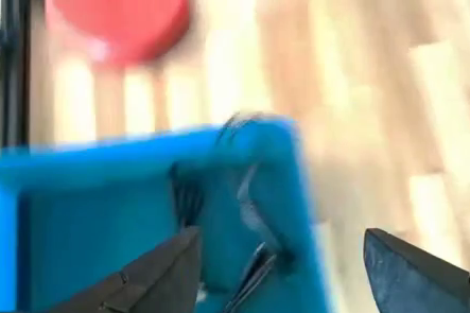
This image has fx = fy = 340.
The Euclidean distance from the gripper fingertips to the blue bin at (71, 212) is 277 mm.
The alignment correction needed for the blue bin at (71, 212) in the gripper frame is 185 mm to the left and 72 mm down.
